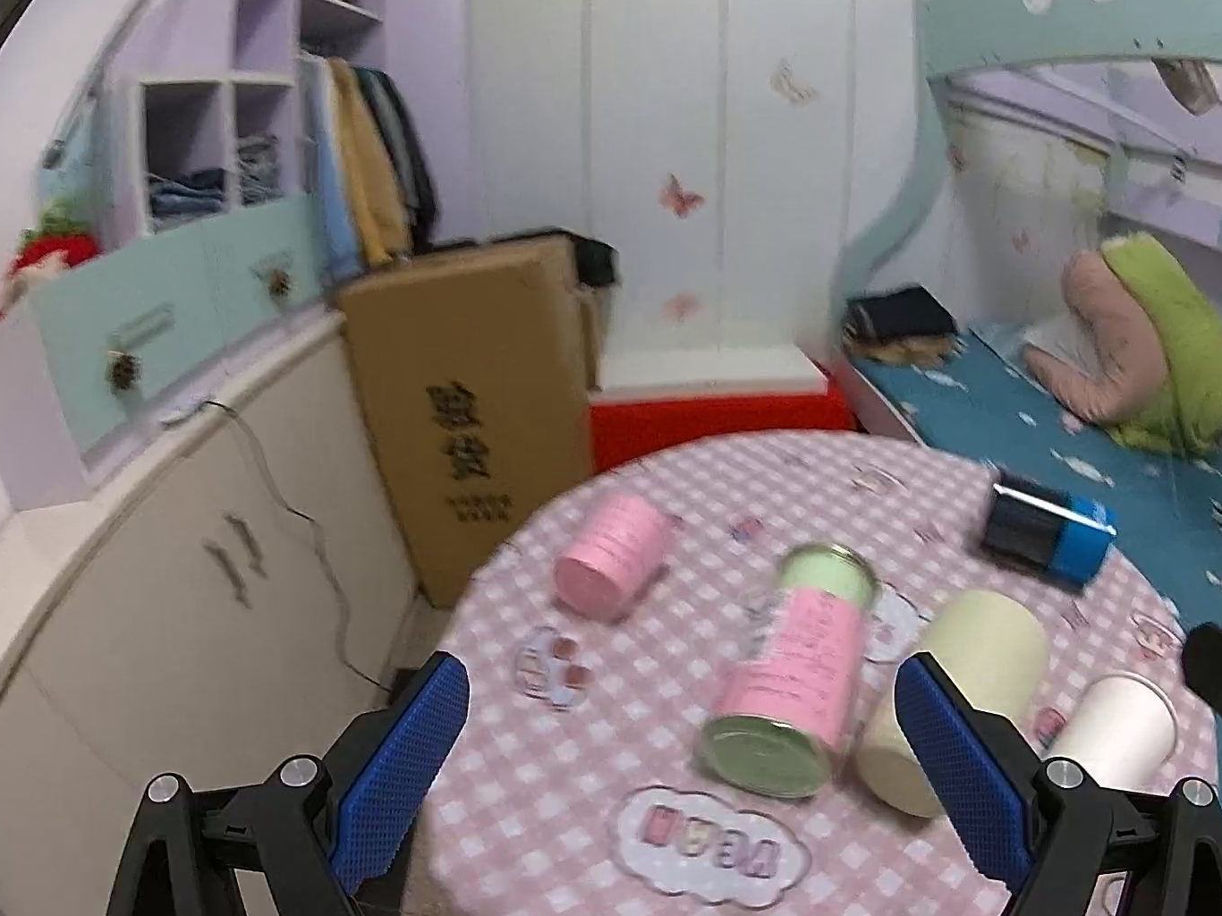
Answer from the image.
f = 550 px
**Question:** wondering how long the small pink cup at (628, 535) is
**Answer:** 8.7 cm.

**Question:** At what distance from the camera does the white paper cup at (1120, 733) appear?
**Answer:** 19.0 cm.

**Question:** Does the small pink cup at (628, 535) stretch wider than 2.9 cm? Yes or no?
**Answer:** Yes.

